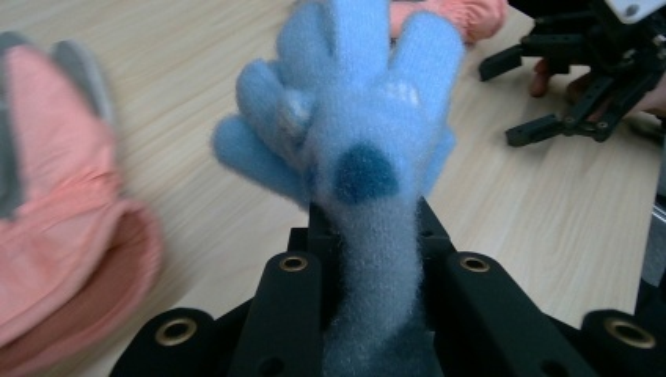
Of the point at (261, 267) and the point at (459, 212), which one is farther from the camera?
That's the point at (459, 212).
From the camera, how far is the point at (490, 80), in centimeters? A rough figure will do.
About 36 centimeters from the camera.
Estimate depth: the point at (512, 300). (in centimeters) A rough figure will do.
It's roughly 6 centimeters from the lens.
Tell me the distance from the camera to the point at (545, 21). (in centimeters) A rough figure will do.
32 centimeters.
